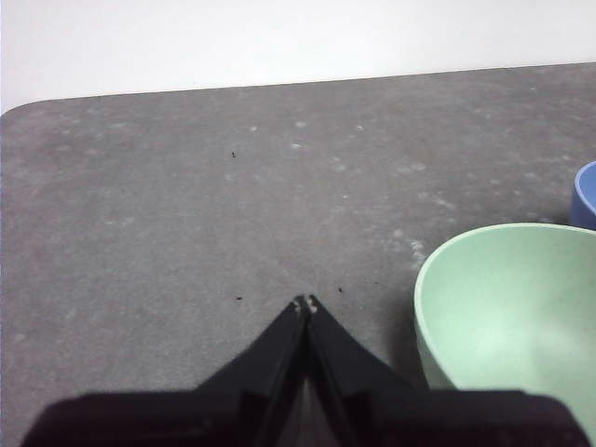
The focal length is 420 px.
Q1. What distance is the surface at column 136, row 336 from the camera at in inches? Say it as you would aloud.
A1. eleven inches

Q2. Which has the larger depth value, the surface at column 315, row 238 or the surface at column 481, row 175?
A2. the surface at column 481, row 175

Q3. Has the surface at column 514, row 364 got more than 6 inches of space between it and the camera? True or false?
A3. true

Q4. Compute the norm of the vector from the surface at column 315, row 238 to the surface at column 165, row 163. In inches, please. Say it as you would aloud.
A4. nine inches

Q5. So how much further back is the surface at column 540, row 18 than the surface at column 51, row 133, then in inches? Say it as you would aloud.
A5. seven inches

